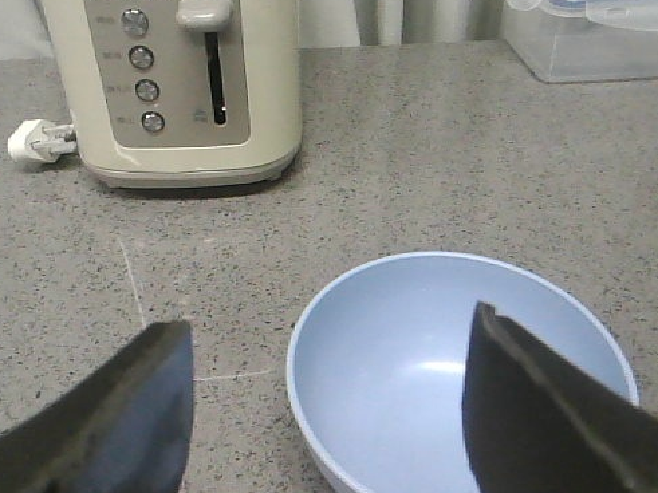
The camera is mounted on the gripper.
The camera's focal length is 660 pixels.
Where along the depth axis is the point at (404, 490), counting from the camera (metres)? The point at (404, 490) sits about 0.280 m away.
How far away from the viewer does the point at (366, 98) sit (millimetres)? 559 mm, roughly.
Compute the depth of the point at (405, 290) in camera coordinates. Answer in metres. Roughly 0.318 m from the viewpoint.
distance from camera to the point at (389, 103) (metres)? 0.552 m from the camera.
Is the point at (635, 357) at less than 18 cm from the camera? no
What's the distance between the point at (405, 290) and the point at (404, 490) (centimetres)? That's roughly 8.9 cm.
